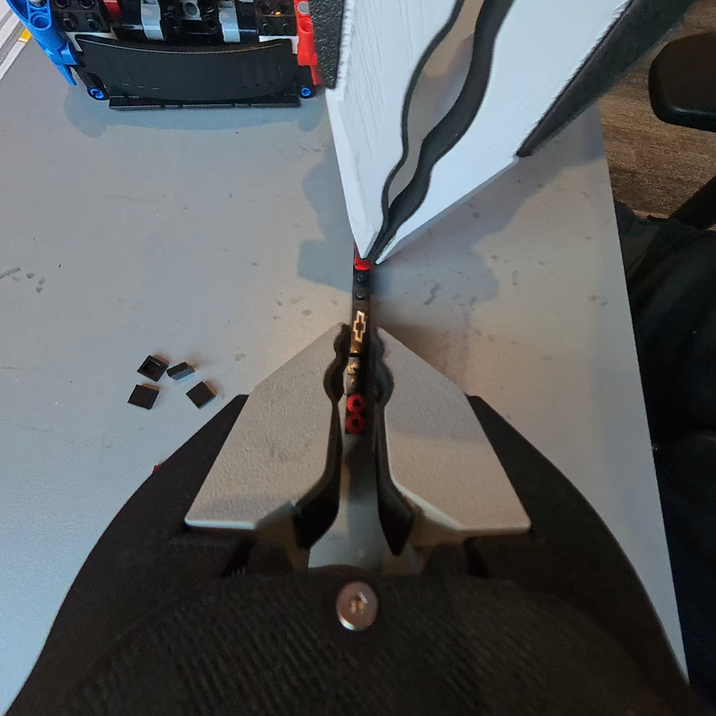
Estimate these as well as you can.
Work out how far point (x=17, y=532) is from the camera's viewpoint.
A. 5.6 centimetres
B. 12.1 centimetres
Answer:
B.
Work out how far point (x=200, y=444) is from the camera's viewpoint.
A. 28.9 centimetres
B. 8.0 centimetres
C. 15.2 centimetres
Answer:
B.
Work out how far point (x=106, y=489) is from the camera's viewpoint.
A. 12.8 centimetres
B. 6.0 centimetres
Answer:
A.
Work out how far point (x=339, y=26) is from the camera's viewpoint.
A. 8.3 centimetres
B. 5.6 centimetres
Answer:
A.
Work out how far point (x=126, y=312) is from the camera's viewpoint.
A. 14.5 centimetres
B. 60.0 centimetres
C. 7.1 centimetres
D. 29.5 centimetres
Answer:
A.
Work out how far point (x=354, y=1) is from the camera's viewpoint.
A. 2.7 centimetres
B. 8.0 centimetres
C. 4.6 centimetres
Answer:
B.
